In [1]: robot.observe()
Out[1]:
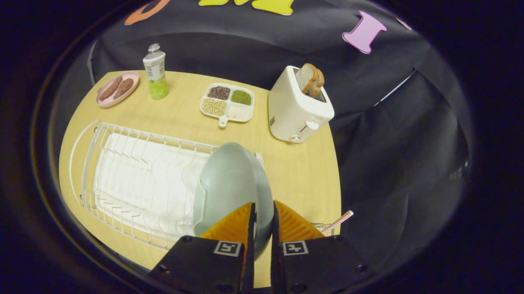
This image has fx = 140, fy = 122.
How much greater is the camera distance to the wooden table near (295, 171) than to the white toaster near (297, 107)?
roughly 10.0 cm
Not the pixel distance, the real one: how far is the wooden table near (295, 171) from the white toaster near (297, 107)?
roughly 22.4 cm
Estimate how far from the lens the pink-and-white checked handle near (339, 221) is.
roughly 22.5 cm
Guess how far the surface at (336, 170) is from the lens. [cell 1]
roughly 48.6 cm
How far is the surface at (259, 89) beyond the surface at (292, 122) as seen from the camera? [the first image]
roughly 18.4 cm
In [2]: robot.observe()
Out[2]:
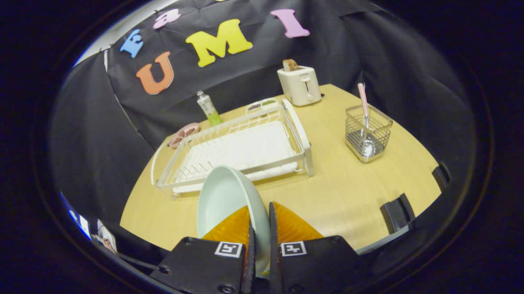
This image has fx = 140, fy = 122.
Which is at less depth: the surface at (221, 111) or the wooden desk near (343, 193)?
the wooden desk near (343, 193)
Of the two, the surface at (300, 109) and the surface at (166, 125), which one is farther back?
the surface at (166, 125)
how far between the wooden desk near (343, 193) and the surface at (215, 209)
roughly 24.3 cm
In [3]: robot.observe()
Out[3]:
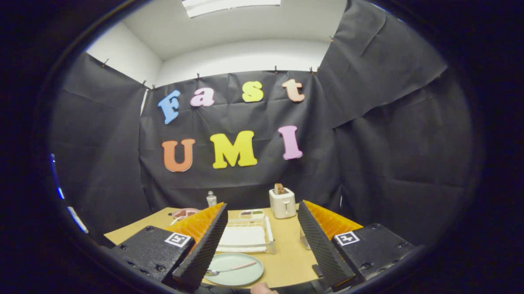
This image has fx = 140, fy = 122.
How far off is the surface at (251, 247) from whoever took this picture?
roughly 37.6 cm
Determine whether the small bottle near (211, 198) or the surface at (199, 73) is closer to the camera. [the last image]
the small bottle near (211, 198)
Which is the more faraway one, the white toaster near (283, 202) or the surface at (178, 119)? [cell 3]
the surface at (178, 119)
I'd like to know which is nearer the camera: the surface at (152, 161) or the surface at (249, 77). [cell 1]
the surface at (152, 161)
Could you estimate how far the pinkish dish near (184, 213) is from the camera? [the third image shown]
roughly 77.5 cm
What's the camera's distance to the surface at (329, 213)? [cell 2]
roughly 20.8 cm
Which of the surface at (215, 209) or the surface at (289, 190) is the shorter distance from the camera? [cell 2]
the surface at (215, 209)
